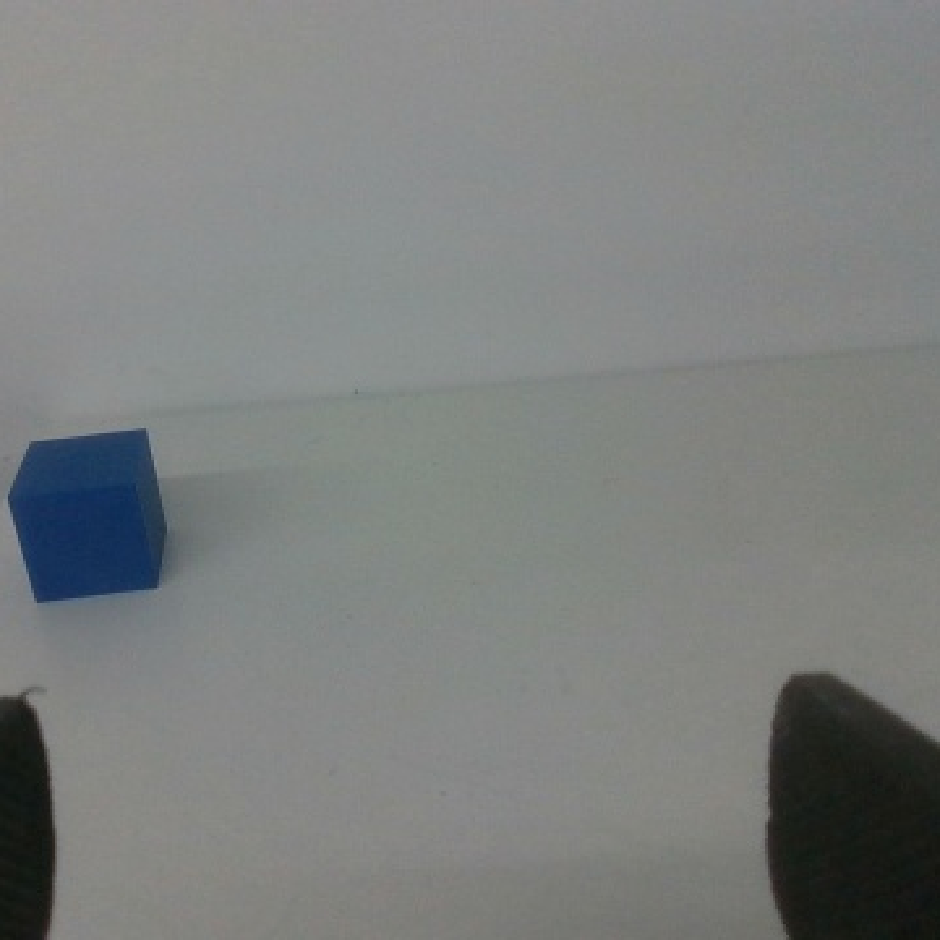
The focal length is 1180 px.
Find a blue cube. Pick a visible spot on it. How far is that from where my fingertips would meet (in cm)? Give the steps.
Where the fingertips would meet: at (408, 778), depth: about 11.9 cm
Blue cube: at (90, 520), depth: about 47.0 cm
Ahead = object depth - fingertip depth = 47.0 - 11.9 = 35.1 cm
Right of the fingertips: about -11.5 cm
Down from the fingertips: about -1.1 cm
Total distance = sqrt(ahead^2 + right^2 + down^2) = sqrt(35.1^2 + (-11.5)^2 + (-1.1)^2) = 37.0 cm
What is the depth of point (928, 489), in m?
0.500
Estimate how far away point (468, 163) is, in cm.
58.4
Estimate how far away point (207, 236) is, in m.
0.602
